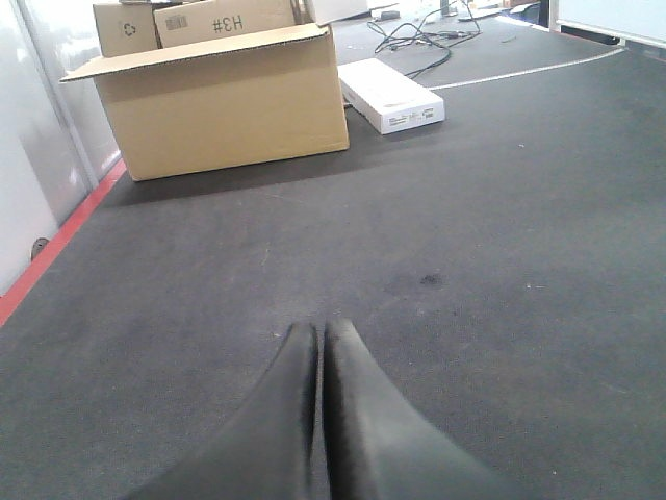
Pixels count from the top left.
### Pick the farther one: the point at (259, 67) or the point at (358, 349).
The point at (259, 67), by depth.

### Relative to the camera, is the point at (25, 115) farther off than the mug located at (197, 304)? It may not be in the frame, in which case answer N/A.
N/A

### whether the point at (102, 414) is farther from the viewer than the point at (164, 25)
No.

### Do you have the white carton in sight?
Yes.

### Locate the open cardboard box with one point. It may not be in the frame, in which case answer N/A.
(224, 99)

